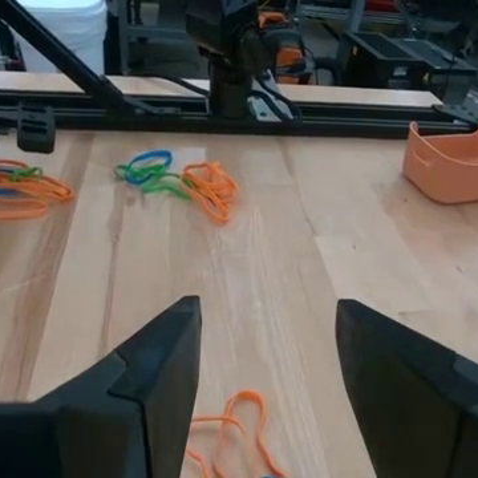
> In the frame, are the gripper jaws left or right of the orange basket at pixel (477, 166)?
left
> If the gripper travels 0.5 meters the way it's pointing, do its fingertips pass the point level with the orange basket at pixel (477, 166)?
yes
